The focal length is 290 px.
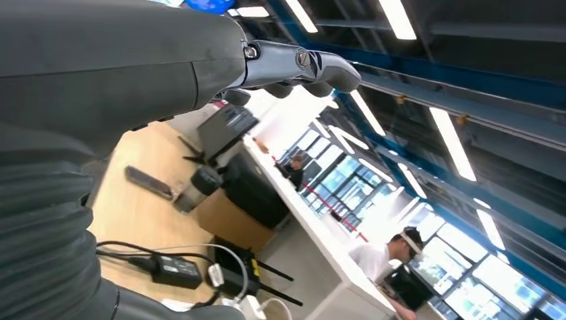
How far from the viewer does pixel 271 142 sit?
4.804m

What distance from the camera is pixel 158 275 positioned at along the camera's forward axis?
489 mm
